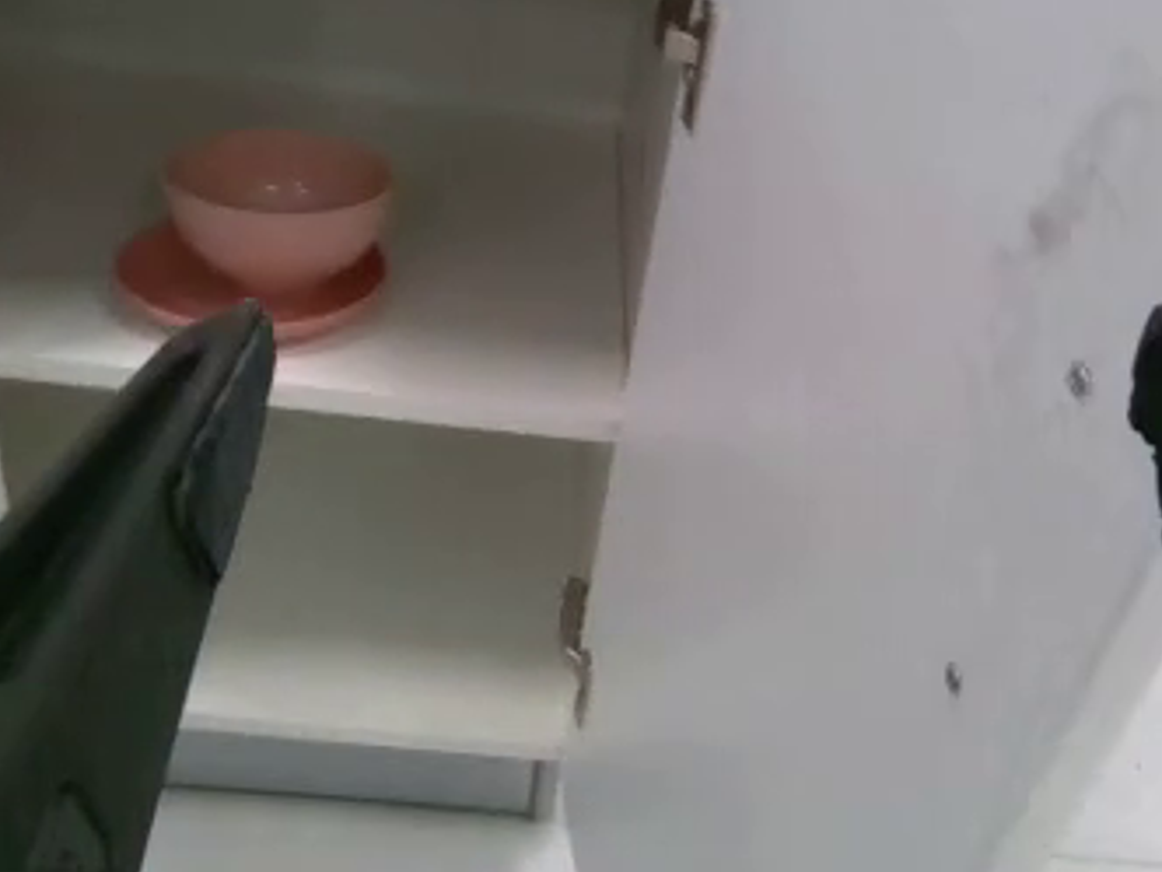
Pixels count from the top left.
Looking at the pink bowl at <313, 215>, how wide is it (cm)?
Close to 12.4cm.
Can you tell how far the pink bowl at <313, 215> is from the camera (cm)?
About 67.1cm from the camera.
